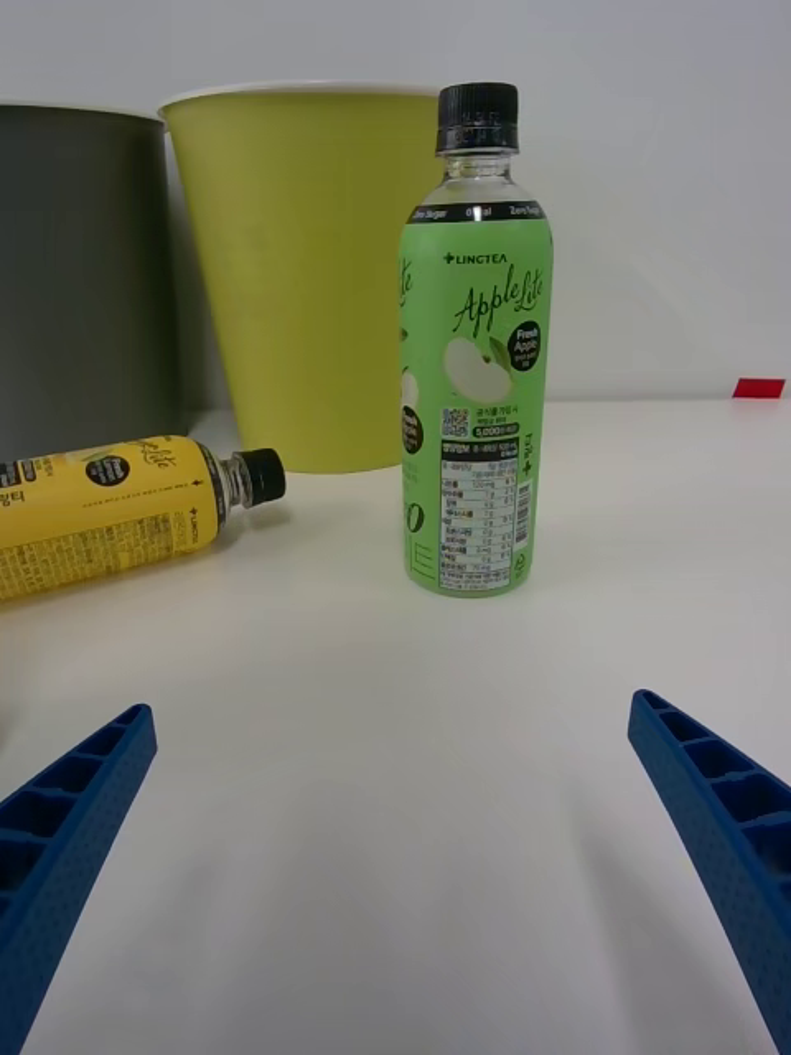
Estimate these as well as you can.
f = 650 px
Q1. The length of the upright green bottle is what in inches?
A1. 8.0 inches.

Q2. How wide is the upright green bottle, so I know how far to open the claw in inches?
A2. 2.3 inches.

